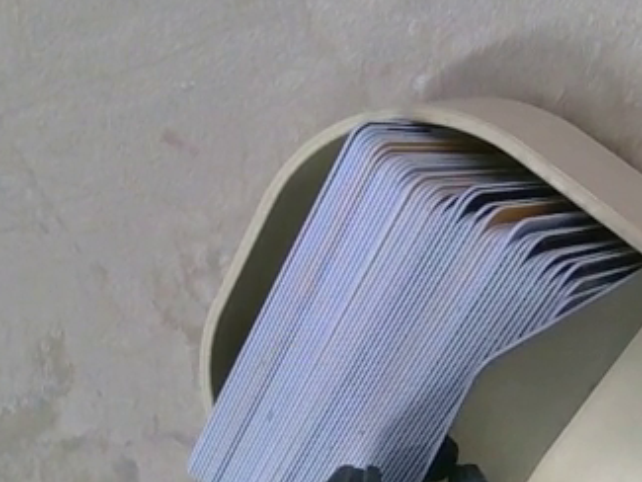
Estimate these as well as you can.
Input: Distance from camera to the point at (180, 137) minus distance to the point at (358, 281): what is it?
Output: 3.6 in.
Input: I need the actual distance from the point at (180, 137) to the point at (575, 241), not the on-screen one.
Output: 5.0 in.
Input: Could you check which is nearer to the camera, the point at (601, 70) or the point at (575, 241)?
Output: The point at (575, 241).
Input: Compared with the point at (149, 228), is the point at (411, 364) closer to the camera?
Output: Yes.
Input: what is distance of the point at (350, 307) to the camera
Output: 5.6 in.
